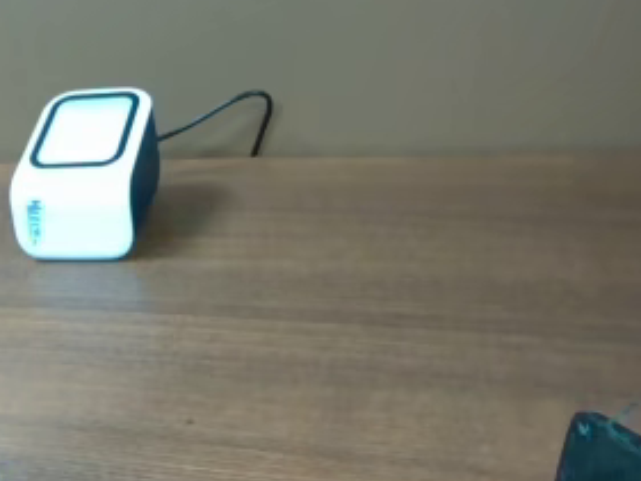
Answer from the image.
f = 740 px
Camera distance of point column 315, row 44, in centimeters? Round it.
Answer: About 60 centimeters.
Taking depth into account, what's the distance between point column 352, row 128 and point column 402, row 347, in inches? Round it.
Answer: About 10 inches.
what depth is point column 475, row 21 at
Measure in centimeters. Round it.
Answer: About 58 centimeters.
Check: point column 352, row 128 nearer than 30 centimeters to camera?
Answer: No.
